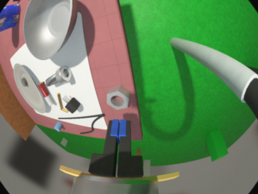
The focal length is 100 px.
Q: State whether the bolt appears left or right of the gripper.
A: left
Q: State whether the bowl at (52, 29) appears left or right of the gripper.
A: left
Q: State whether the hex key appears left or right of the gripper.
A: left
